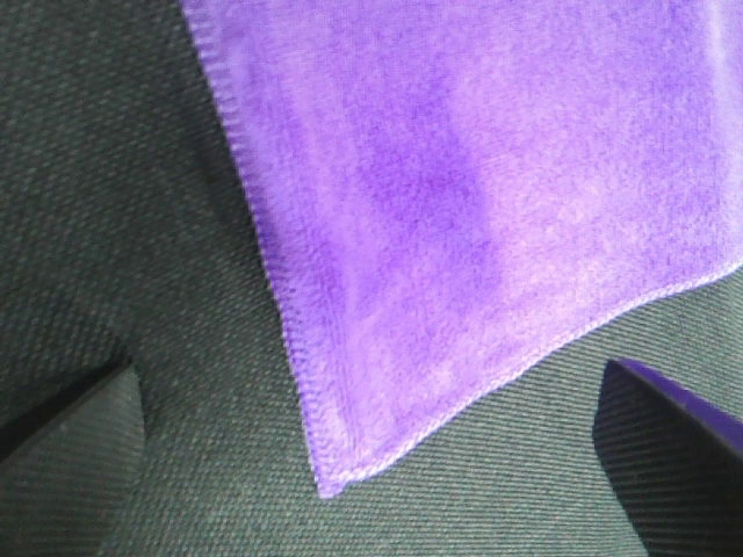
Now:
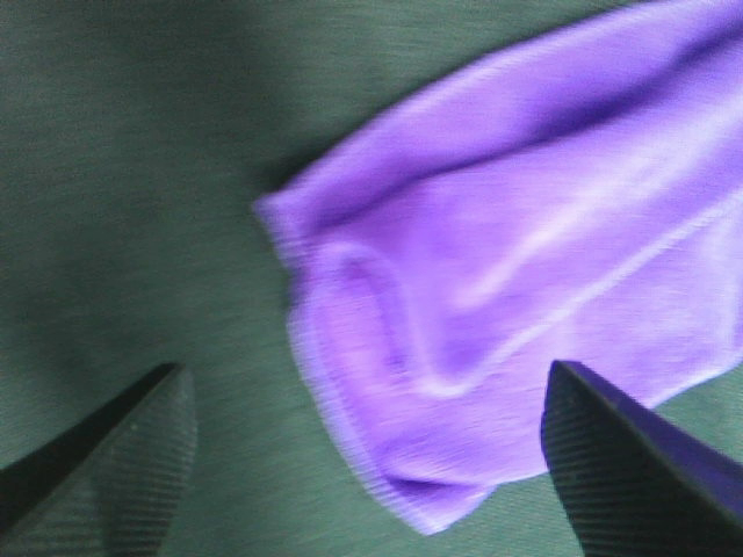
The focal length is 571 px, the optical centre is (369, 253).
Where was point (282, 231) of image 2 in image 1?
out of view
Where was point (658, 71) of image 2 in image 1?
out of view
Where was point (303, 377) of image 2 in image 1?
out of view
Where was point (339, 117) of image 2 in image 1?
out of view
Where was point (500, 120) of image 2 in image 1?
out of view
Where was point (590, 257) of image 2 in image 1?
out of view
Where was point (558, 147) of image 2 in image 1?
out of view
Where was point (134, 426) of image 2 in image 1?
on the gripper
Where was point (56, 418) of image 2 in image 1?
out of view
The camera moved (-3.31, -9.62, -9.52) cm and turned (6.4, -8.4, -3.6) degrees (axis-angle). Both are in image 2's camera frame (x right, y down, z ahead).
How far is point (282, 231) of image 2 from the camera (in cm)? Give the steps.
Match in image 1: out of view, so can't triangulate
Estimated depth ≈ 18.1 cm
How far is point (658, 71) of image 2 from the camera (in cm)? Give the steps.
Match in image 1: out of view, so can't triangulate
Estimated depth ≈ 21.2 cm
